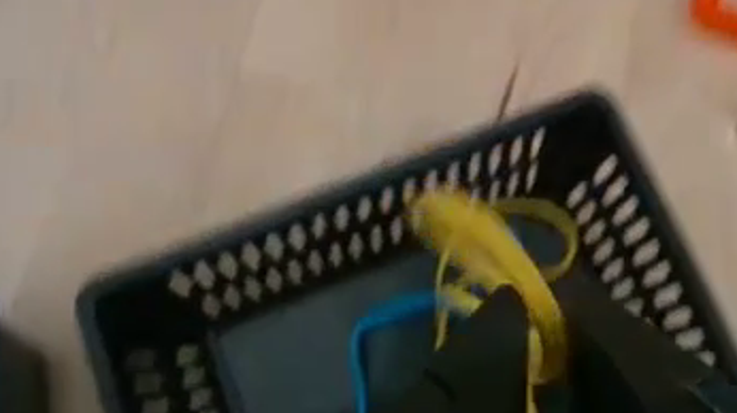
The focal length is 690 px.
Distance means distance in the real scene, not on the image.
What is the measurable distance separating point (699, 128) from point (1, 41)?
0.258 m

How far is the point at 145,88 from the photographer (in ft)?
0.860

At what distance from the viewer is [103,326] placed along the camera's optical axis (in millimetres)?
189

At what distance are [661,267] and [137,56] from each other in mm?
197

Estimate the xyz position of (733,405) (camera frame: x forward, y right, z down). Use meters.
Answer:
(0.063, 0.036, 0.020)

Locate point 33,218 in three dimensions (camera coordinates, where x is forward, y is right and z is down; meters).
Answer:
(0.254, -0.112, 0.004)

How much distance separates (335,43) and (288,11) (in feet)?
0.072

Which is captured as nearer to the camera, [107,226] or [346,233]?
[346,233]

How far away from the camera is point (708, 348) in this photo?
177mm

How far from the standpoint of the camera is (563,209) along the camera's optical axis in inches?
9.07

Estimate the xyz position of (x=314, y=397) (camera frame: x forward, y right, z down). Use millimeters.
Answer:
(229, -17, 61)

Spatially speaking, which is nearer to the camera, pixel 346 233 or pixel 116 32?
pixel 346 233

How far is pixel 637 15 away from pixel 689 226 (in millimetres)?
85

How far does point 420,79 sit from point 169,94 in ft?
0.297

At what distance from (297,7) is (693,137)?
0.156m

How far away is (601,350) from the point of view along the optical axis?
0.257 ft

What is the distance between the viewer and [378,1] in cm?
26.3

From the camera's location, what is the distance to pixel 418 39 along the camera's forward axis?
0.848ft

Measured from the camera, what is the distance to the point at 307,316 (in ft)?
0.772

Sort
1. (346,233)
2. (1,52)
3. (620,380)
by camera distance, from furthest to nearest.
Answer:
1. (1,52)
2. (346,233)
3. (620,380)

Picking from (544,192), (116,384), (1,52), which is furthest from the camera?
(1,52)

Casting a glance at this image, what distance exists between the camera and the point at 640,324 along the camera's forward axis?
85 millimetres
